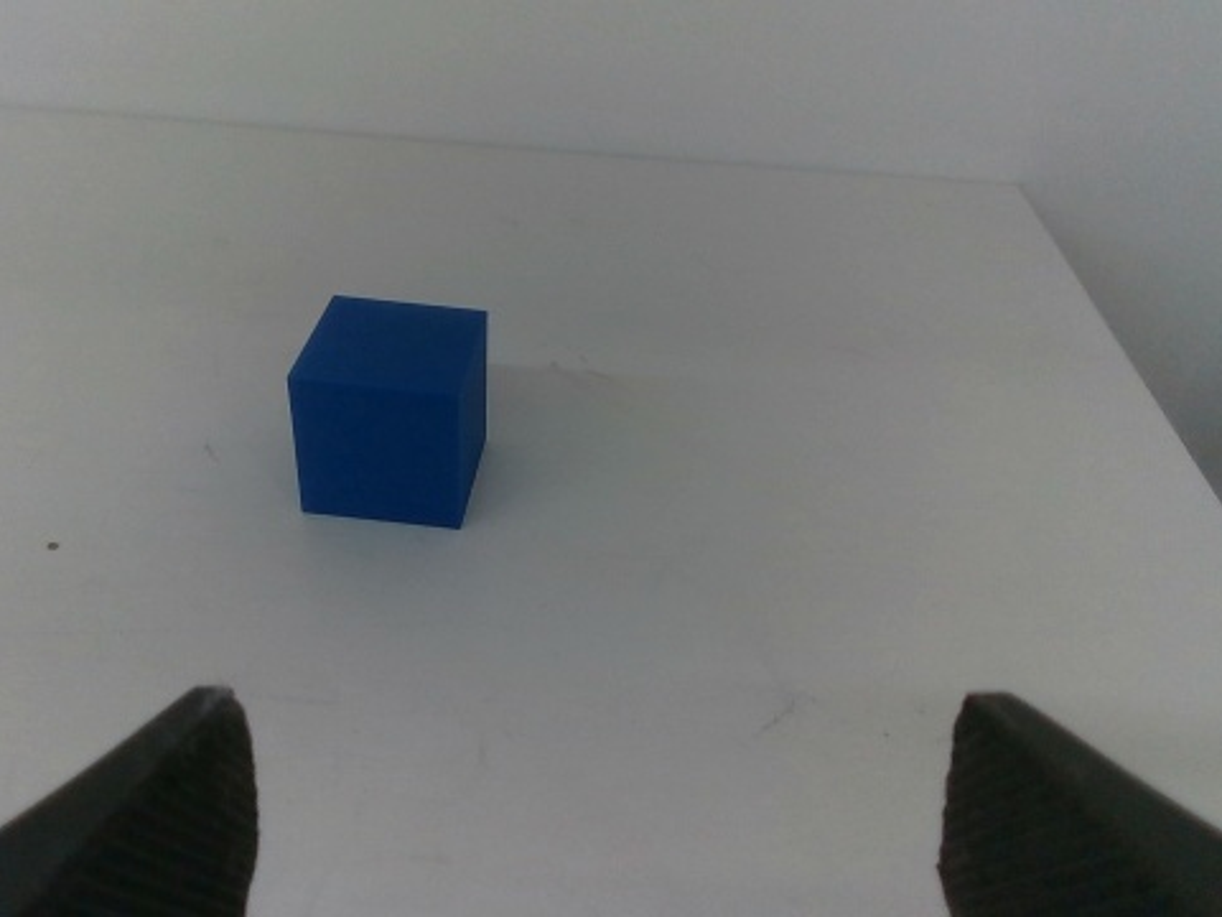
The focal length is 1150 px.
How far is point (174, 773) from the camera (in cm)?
9.5
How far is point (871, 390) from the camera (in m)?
0.454
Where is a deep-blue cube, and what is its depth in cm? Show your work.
Position in the image: (385, 380)
Edges: (376, 517), (396, 304)
Size in the image = sqrt((396 - 376)**2 + (517 - 304)**2) = 214 px
Actual size ~ 6.9 cm
Distance = focal length * actual size / size in the image = 1150 * 6.9 / 214 = 37.1 cm
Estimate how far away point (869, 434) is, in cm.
42.9
